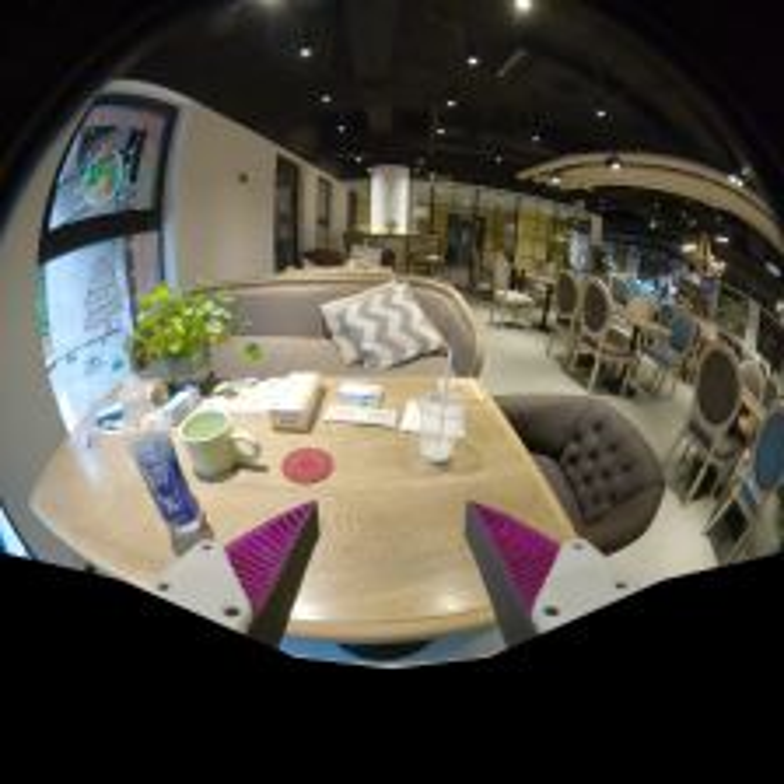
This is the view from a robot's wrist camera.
What would you say the width of the chevron-patterned cushion @ column 386, row 327 is? (in feet) Just the number.
1.2
